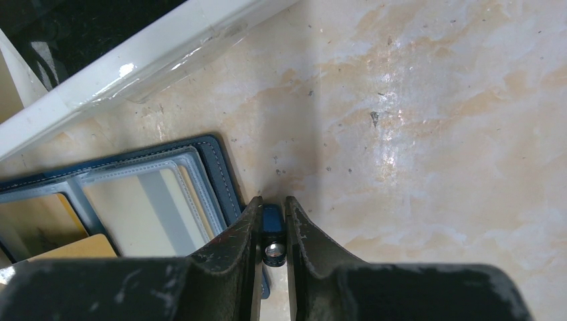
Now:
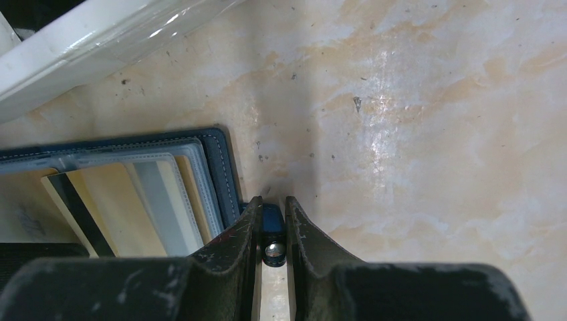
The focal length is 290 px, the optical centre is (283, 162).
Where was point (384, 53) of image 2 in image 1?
[401, 69]
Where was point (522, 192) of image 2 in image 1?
[543, 203]
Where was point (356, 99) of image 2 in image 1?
[373, 114]
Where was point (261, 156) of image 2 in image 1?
[278, 170]
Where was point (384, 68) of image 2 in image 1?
[401, 83]
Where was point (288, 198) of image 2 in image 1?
on the gripper
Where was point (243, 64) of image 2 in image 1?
[260, 81]
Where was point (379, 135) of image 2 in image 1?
[396, 149]
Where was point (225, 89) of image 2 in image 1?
[242, 106]
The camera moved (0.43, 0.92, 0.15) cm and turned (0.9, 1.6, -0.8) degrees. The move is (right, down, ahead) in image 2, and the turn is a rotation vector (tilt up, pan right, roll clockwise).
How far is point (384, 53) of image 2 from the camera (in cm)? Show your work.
Match in image 1: (401, 69)
Lens distortion: small
Corrected for the turn = (401, 69) rotated by (-0.9, -1.6, 0.8) degrees = (392, 77)
Parallax in y = 77 - 53 = 24 px
Pixels from centre = 77 - 162 = -85 px
Depth = (focal length × move down - pixels from centre × move ahead) / parallax = (290 × 0.92 - (-85) × 0.15) / 24 = (266.8 - (-12.75)) / 24 = 279.55 / 24 = 11.6 cm
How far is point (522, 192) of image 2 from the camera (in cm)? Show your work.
Match in image 1: (543, 203)
Lens distortion: small
Corrected for the turn = (543, 203) rotated by (-0.9, -1.6, 0.8) degrees = (529, 210)
Parallax in y = 210 - 192 = 18 px
Pixels from centre = 210 - 162 = 48 px
Depth = (focal length × move down - pixels from centre × move ahead) / parallax = (290 × 0.92 - 48 × 0.15) / 18 = (266.8 - 7.2) / 18 = 259.6 / 18 = 14.4 cm
